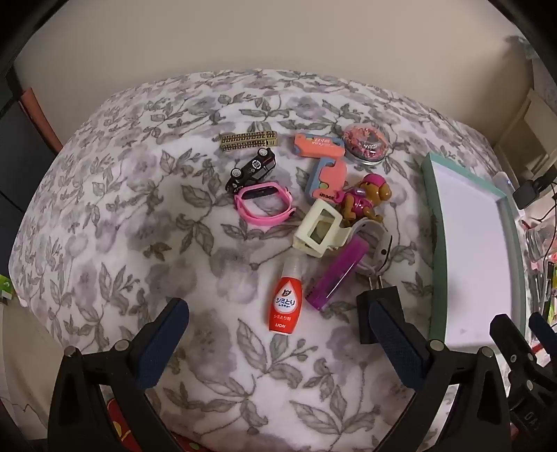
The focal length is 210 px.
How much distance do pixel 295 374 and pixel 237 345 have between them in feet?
0.20

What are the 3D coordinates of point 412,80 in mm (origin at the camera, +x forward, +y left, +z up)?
(350, -343, 403)

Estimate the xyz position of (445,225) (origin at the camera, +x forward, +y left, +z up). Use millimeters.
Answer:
(234, -238, 19)

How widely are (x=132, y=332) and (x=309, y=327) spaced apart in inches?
7.80

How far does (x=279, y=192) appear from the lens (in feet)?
0.80

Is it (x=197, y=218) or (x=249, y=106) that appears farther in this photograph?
(x=249, y=106)

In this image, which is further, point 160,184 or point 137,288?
point 160,184

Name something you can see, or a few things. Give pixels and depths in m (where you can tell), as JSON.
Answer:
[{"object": "black toy car", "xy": [251, 169], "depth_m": 0.237}, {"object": "red stain-remover bottle", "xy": [284, 299], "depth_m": 0.187}, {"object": "purple lighter", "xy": [337, 276], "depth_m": 0.197}, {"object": "cream clip-like case", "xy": [319, 229], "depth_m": 0.210}, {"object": "black block", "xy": [365, 318]}, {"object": "round tin", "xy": [366, 143], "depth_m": 0.264}]

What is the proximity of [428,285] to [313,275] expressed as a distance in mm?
145

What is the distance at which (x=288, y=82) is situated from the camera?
38.2 cm

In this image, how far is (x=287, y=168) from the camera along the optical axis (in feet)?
0.90

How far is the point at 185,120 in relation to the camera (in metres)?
0.33

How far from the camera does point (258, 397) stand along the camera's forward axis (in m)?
0.16

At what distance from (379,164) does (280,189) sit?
0.534 ft

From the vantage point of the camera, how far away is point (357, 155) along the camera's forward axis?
0.27m

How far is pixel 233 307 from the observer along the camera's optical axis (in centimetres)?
20.2

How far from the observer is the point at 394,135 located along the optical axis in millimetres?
308

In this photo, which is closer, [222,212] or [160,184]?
[222,212]
